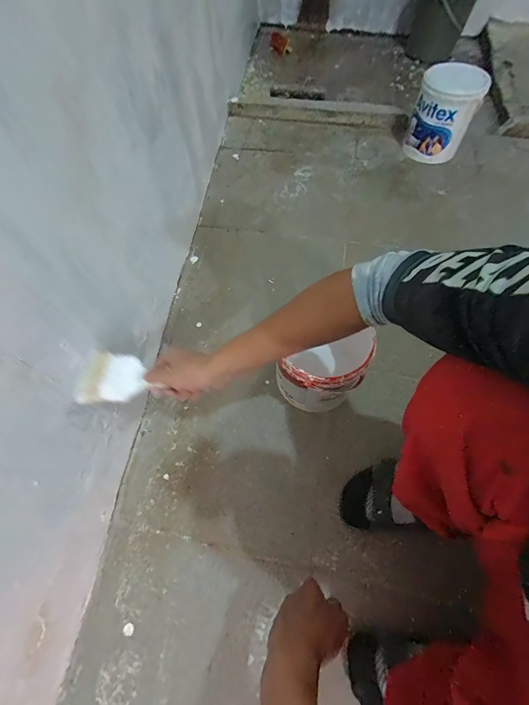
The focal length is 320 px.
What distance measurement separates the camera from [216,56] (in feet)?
3.341

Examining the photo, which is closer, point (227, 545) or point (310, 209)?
point (227, 545)

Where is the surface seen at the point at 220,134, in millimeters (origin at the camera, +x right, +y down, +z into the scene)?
(-157, -777, 1128)

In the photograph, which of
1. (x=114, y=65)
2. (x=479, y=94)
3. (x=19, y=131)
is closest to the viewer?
(x=19, y=131)

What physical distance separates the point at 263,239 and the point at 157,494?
70.4 centimetres

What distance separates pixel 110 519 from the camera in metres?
0.597

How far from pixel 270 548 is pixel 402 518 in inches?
9.37

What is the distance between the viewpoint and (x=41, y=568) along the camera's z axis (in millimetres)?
425

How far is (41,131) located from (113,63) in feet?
0.750

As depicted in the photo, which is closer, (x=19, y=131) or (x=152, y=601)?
(x=19, y=131)

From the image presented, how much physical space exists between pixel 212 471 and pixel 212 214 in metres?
0.741

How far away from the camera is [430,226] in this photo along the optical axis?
1021 mm

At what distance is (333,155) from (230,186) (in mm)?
364

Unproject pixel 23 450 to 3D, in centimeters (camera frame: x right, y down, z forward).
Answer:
(-28.6, 11.7, 37.5)

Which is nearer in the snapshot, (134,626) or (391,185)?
(134,626)

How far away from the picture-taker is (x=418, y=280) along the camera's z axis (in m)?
0.281

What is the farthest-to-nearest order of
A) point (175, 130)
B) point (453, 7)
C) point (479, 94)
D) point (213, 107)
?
1. point (453, 7)
2. point (213, 107)
3. point (479, 94)
4. point (175, 130)

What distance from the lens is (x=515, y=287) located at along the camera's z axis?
0.198m

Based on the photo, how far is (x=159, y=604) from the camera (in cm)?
53.5

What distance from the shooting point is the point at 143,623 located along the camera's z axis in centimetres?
52.3

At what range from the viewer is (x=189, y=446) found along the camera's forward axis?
65.9 centimetres

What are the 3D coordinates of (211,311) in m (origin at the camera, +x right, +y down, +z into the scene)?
(-0.137, -0.104, 0.809)

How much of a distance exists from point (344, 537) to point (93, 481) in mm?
454
